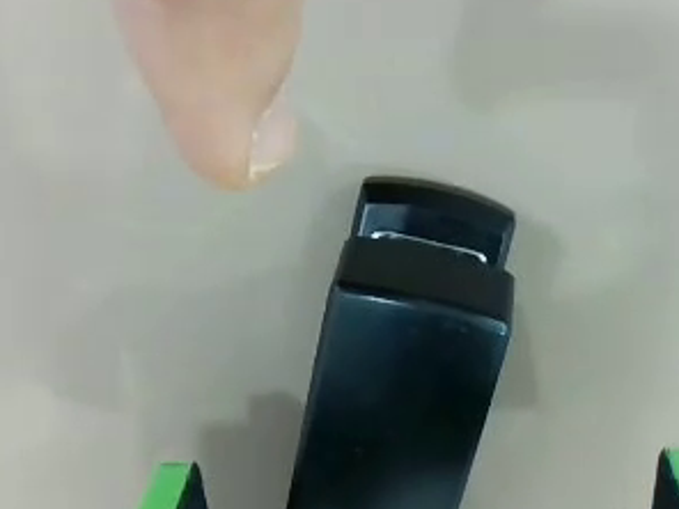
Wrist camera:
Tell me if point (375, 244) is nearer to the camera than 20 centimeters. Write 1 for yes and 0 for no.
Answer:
1
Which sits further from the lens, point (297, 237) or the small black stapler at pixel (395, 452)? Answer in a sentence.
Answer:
From the camera's viewpoint, the farther of the small black stapler at pixel (395, 452) and point (297, 237) is point (297, 237).
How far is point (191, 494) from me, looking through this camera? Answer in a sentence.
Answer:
The camera is separated from point (191, 494) by 14.5 centimeters.
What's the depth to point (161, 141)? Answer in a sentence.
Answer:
The depth of point (161, 141) is 17.6 centimeters.
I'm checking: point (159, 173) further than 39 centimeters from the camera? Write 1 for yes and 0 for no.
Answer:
0
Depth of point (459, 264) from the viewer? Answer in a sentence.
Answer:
From the viewpoint of this photo, point (459, 264) is 12.5 centimeters away.
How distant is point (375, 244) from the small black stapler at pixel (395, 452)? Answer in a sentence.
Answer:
Measured point to point, the small black stapler at pixel (395, 452) and point (375, 244) are 3.2 centimeters apart.
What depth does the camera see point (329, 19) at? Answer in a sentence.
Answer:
Measured from the camera, point (329, 19) is 16.8 centimeters away.
